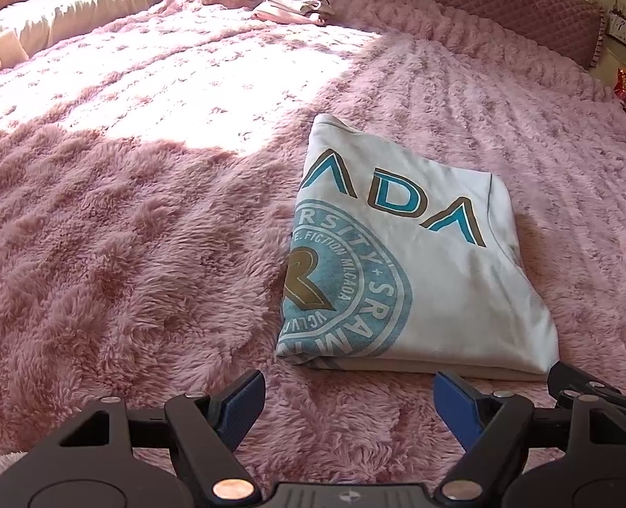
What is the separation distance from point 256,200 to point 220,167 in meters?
0.079

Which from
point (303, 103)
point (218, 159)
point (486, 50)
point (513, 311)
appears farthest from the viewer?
point (486, 50)

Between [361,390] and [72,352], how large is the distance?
0.230m

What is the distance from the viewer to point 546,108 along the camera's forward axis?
104.2 centimetres

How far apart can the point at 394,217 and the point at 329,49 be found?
785 millimetres

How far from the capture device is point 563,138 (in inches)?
32.45

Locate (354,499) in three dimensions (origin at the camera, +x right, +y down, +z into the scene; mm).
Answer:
(6, 41, 56)

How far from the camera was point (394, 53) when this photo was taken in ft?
3.486

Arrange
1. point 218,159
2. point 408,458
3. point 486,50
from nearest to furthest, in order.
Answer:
point 408,458 < point 218,159 < point 486,50

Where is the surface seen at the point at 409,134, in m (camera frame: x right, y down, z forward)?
(0.160, -0.204, 0.624)

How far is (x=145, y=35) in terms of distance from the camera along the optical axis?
3.003 ft

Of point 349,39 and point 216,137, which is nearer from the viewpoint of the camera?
point 216,137

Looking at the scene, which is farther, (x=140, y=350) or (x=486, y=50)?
(x=486, y=50)

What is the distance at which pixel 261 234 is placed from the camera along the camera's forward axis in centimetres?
38.5

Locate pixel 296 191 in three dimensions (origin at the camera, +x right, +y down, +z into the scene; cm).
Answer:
(-2.0, -7.3, 45.6)

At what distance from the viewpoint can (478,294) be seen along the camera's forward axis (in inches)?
13.01

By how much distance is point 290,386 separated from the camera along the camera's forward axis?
0.901 feet

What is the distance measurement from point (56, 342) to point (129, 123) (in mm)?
371

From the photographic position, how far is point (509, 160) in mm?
630

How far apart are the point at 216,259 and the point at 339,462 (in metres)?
0.211

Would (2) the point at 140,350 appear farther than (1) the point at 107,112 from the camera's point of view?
No

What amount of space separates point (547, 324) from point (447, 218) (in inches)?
6.59

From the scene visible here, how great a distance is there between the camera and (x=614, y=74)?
148.6cm
